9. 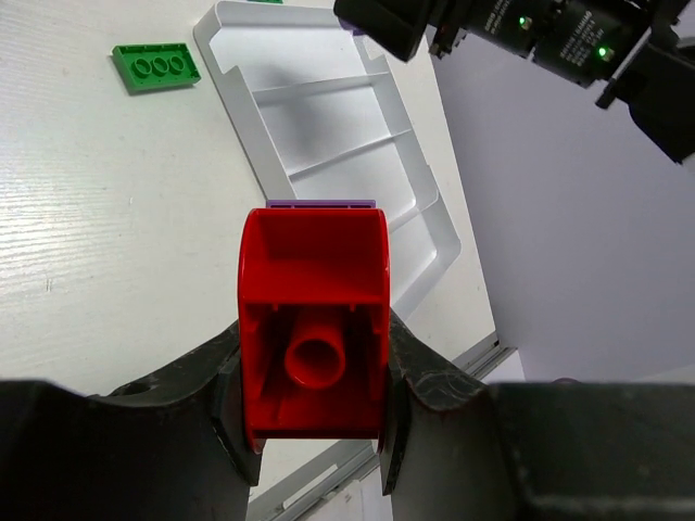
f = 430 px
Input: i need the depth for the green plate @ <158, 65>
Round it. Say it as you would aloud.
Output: Thirty-five centimetres
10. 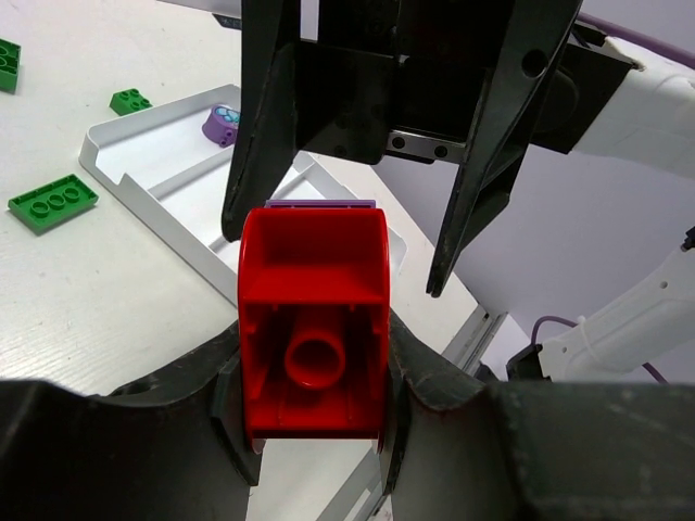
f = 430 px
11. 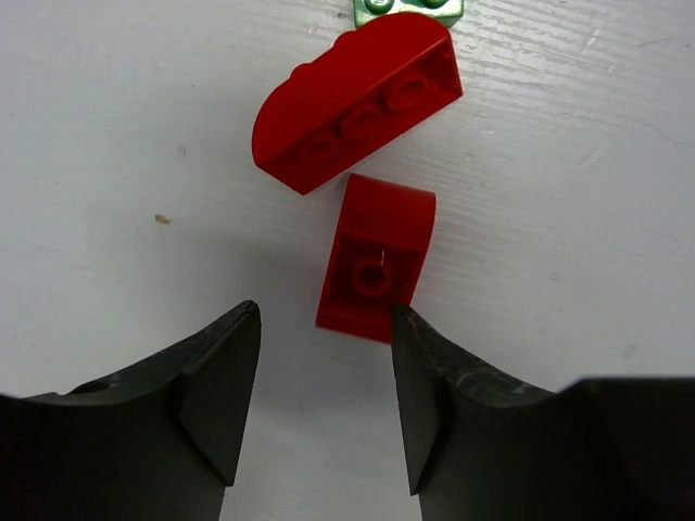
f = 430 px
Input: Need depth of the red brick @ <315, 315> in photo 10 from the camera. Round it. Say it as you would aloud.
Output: Ten centimetres
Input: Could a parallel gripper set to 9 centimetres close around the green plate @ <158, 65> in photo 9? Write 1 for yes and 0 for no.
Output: 1
